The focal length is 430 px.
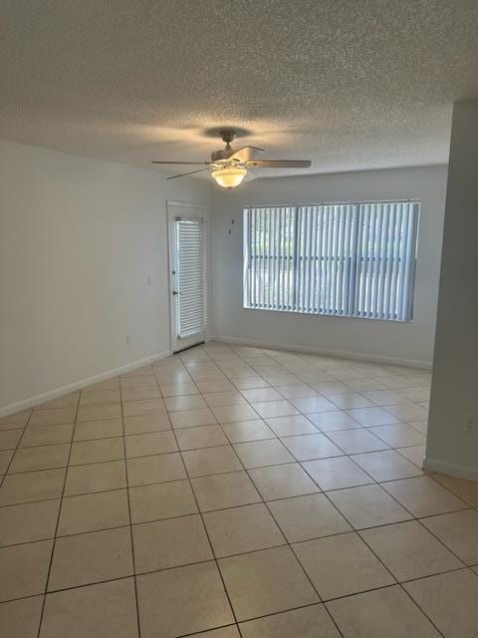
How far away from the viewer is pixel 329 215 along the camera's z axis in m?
5.61

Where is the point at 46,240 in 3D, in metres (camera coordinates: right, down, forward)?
(-1.79, -0.72, 4.00)

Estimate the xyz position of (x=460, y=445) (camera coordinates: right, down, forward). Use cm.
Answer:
(148, 84, 288)

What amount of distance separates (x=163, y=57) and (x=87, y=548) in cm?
241

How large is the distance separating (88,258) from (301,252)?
2795mm

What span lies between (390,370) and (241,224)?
286 centimetres

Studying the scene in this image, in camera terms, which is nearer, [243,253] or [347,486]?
[347,486]

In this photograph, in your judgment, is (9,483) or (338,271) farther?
(338,271)

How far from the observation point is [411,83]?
89.8 inches

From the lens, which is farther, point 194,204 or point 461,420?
point 194,204

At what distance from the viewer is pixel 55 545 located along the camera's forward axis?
222 centimetres

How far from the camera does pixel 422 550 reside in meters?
2.21

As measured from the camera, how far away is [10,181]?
363 cm

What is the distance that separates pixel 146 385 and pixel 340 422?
2099mm

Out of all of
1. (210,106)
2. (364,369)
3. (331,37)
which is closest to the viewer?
(331,37)

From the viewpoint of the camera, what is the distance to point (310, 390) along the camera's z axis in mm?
4566

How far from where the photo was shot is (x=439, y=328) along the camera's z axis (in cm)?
283

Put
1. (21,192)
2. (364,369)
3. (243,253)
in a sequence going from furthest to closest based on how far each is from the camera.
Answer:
(243,253), (364,369), (21,192)

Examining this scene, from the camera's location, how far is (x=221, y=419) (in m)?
3.79

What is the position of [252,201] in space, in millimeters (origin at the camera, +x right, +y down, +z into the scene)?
(190, -1656, 6105)

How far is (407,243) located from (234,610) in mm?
4445

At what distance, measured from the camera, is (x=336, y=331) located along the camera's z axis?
19.1 feet

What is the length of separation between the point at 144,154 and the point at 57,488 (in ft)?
9.95
